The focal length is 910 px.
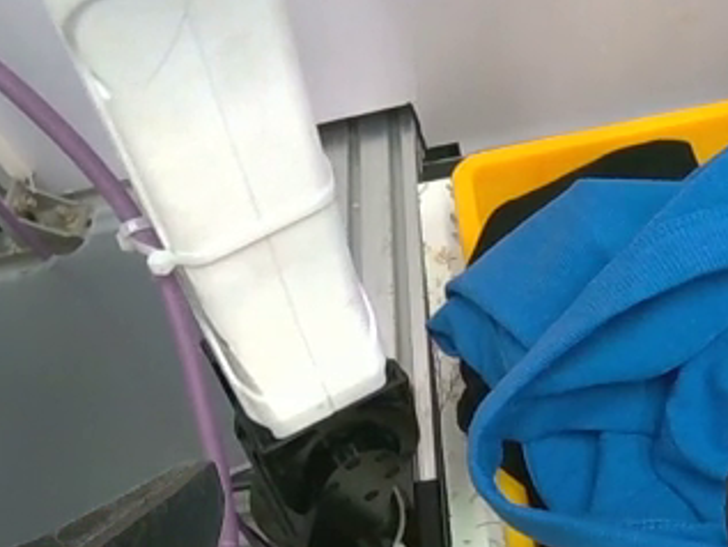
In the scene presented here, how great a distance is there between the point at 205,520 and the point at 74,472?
42.9 cm

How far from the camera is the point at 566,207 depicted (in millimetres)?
357

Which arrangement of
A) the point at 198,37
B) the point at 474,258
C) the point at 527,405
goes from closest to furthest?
the point at 198,37, the point at 527,405, the point at 474,258

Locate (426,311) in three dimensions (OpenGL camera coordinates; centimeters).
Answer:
(3.8, -2.4, -55.1)

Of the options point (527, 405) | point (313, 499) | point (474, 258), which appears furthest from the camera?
point (474, 258)

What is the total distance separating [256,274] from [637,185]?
152mm

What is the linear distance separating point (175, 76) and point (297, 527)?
202 mm

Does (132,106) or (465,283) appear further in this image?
(465,283)

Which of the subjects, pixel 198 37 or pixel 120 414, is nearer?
pixel 198 37

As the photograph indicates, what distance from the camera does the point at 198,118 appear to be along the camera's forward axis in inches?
10.03

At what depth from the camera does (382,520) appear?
1.317ft

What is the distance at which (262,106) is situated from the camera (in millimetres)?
261

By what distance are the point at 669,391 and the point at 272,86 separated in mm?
177

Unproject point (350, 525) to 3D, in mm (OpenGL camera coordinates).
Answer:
(-6, -109, -387)

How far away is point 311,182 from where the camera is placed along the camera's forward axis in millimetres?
285

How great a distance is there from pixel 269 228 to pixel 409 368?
0.252 m

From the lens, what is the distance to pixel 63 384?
58.8 cm

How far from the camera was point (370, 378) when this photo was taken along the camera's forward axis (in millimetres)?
345

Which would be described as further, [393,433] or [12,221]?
[12,221]

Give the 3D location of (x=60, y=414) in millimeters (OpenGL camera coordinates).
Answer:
(-184, -88, -573)

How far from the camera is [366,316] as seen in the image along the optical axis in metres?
0.335

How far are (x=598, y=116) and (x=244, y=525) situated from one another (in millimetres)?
395

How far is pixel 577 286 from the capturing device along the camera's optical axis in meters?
0.331
